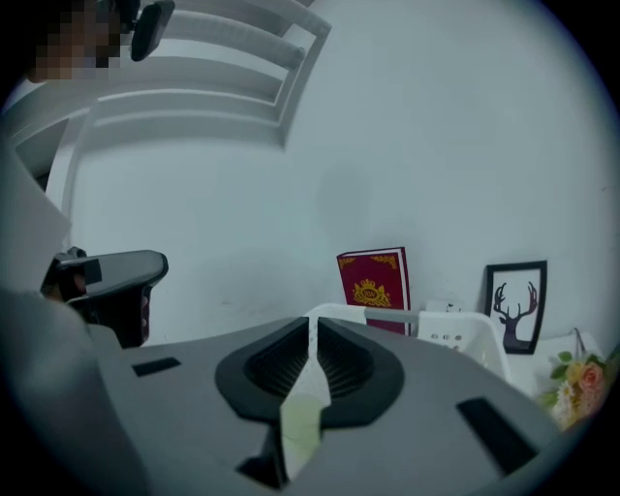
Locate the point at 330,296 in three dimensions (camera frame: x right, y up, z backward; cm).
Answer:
(9.5, -22.9, -59.3)

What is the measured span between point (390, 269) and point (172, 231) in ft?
2.038

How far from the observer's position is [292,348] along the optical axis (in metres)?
0.086

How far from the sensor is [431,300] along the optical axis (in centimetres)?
27.2

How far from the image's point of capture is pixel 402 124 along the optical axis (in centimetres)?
27.8

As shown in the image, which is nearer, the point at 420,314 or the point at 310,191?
the point at 420,314

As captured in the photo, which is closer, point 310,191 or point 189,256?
point 189,256

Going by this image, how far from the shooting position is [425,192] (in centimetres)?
28.5

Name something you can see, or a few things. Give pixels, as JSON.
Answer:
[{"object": "cup", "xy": [301, 427]}]

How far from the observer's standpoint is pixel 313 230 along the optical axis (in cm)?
60.5

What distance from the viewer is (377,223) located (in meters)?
0.398

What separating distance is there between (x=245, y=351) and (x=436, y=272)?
0.418 m

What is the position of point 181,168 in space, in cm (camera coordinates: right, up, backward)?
(-45.6, 26.9, -39.5)

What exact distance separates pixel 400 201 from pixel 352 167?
0.186 metres

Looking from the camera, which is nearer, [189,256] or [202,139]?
[189,256]

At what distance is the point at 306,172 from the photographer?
1.891 feet

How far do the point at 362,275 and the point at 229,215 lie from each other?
0.479 metres

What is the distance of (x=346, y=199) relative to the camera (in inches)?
18.22
